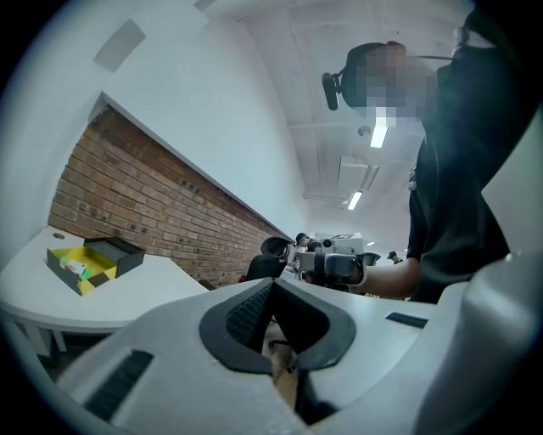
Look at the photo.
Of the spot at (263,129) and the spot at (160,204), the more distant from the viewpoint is the spot at (263,129).
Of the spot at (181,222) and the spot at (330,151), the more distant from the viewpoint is the spot at (330,151).
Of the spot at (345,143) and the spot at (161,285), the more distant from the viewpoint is the spot at (345,143).
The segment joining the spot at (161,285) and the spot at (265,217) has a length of 4.8 ft.
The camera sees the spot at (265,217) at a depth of 5.9 ft.
